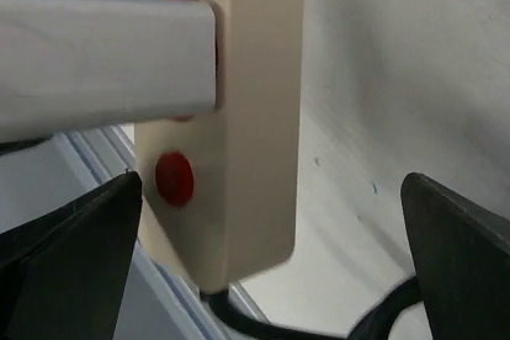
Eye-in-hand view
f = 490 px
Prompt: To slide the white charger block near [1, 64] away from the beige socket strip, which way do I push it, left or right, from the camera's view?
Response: left

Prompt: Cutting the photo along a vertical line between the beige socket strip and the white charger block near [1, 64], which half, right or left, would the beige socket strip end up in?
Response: right

